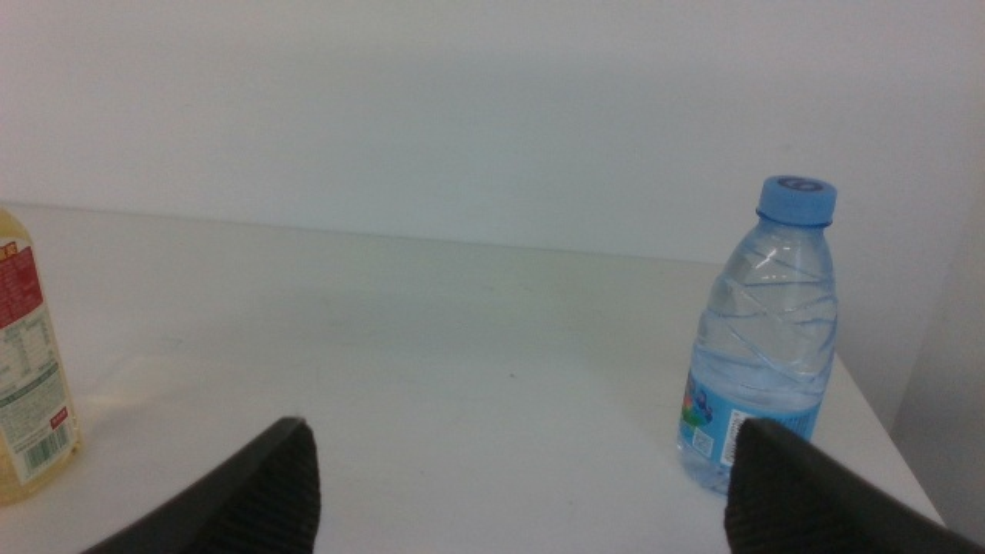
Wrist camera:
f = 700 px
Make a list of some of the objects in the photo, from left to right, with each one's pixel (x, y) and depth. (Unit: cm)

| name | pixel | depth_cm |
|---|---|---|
| beige sauce bottle | [39, 427] | 33.6 |
| blue plastic water bottle | [764, 343] | 31.9 |

